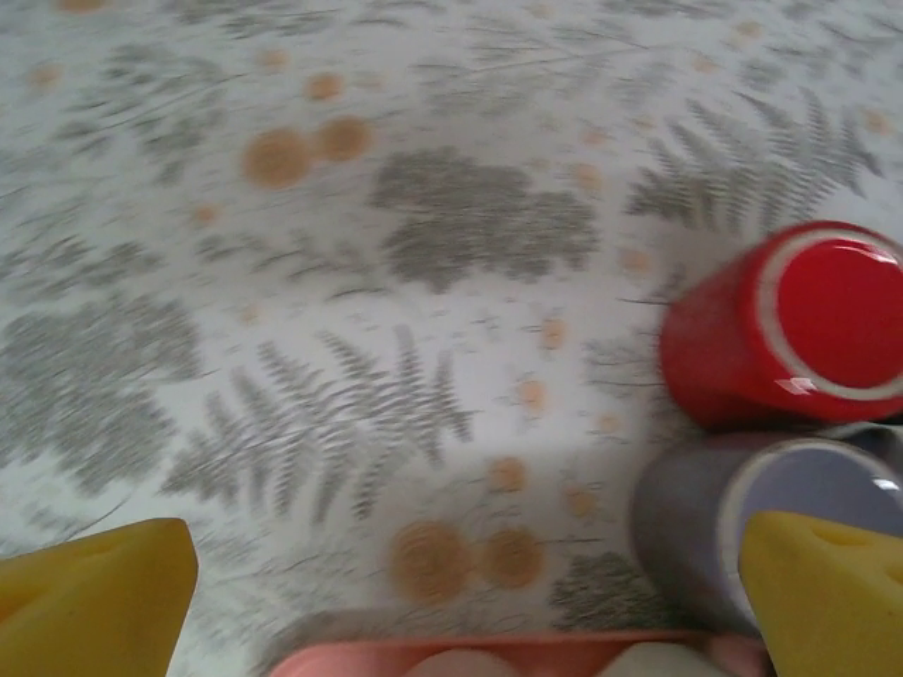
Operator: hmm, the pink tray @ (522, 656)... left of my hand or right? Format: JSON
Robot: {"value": "right"}
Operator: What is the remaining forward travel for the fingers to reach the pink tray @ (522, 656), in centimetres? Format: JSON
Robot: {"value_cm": 9.2}
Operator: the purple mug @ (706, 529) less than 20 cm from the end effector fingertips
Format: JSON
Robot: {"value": true}
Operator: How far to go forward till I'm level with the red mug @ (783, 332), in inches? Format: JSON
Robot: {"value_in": 4.7}
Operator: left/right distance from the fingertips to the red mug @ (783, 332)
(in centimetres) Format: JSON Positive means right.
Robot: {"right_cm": 12.3}
